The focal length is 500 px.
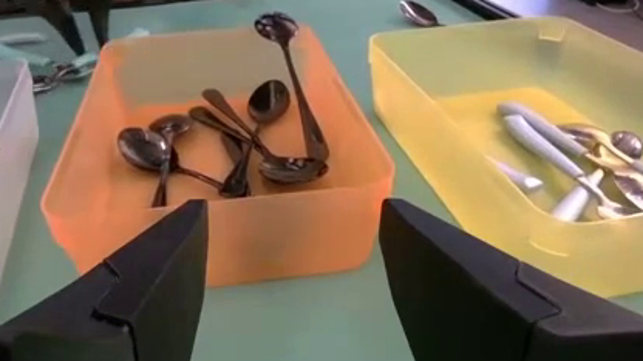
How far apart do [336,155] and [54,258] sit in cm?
21.5

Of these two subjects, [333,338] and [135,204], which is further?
[135,204]

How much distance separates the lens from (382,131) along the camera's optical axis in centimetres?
45.2

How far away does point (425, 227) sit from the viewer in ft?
0.303

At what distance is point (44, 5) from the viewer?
1.522ft

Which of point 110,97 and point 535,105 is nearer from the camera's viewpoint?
point 110,97

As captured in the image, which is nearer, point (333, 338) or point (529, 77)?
point (333, 338)

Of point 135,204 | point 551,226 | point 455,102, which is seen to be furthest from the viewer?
point 455,102

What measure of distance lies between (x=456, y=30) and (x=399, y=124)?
0.129 metres

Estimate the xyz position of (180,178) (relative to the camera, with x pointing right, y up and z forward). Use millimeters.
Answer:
(-109, 2, 378)

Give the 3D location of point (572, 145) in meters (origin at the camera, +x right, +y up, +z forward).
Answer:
(0.189, 0.027, 0.403)

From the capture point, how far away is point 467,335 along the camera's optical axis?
79 millimetres

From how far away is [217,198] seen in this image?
36.3 centimetres

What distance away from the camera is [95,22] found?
531 mm

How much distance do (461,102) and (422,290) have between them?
43.7 cm

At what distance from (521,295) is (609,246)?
0.818 feet

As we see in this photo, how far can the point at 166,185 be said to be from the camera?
0.361 metres

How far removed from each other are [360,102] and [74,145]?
11.08 inches

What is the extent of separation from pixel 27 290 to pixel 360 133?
0.752 feet

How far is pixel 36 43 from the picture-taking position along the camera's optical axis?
25.27 inches

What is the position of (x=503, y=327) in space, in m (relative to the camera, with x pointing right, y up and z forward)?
(0.023, -0.019, 0.070)

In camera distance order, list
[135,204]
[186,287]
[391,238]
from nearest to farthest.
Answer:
1. [186,287]
2. [391,238]
3. [135,204]

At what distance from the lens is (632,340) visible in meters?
0.052
